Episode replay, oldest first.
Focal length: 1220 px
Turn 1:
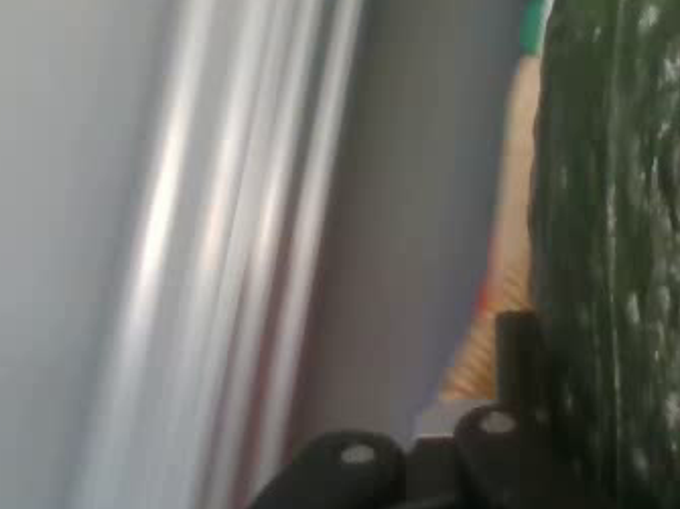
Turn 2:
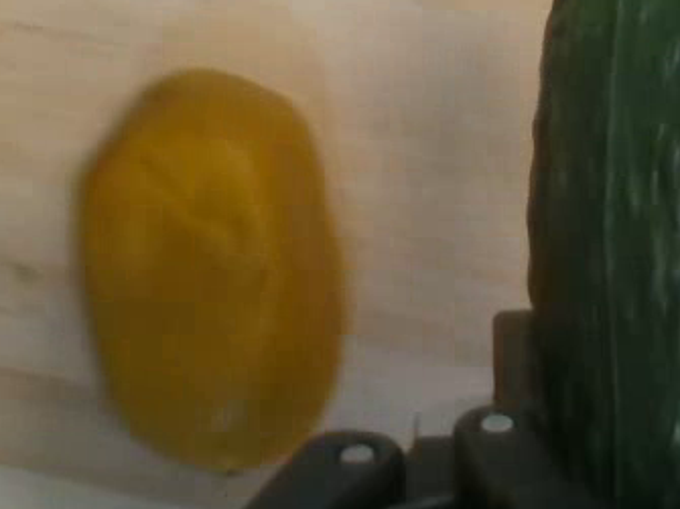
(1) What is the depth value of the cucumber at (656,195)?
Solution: 141 mm
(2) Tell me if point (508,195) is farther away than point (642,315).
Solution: yes
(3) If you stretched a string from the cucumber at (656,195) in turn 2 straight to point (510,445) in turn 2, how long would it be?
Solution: 35 mm
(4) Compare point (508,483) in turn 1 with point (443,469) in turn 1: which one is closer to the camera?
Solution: point (508,483) in turn 1
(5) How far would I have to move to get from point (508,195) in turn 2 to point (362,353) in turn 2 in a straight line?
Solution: 44 mm
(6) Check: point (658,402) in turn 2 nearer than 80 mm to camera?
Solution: no
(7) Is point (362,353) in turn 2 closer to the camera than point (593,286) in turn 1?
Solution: no
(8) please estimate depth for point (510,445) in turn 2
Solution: 128 mm
